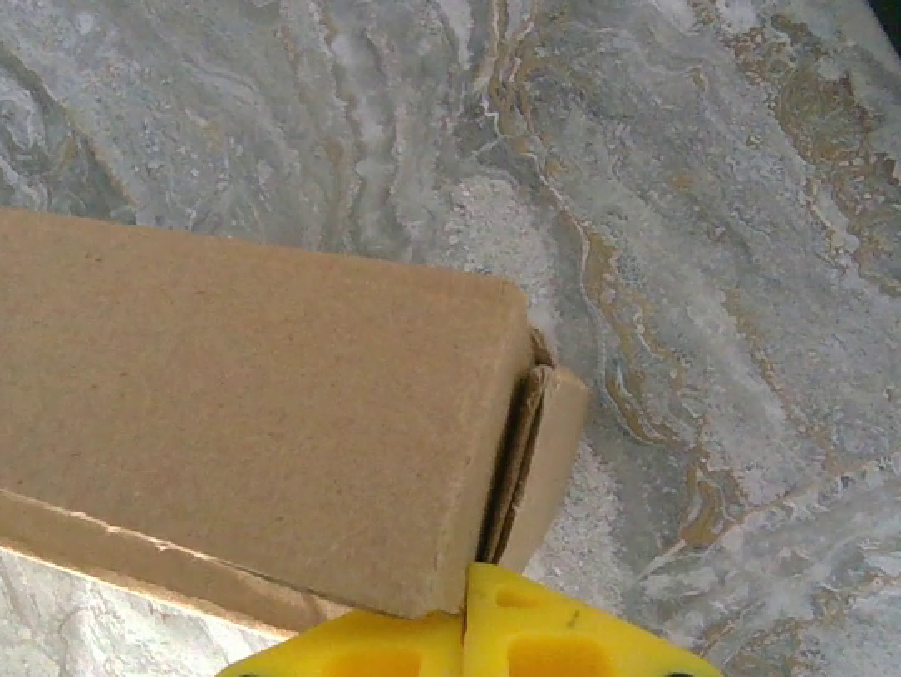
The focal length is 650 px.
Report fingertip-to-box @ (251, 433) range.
39 mm
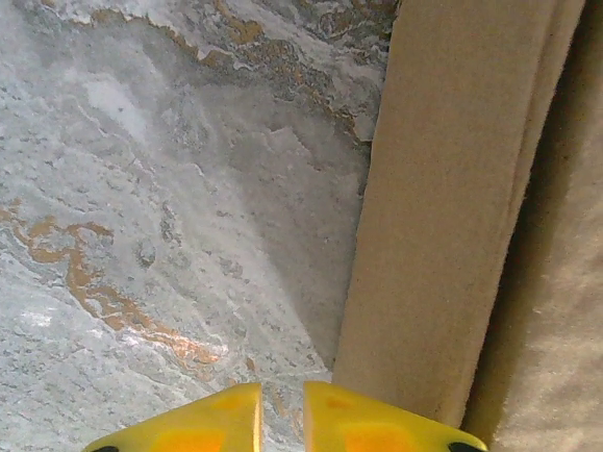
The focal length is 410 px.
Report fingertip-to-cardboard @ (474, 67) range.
80 mm
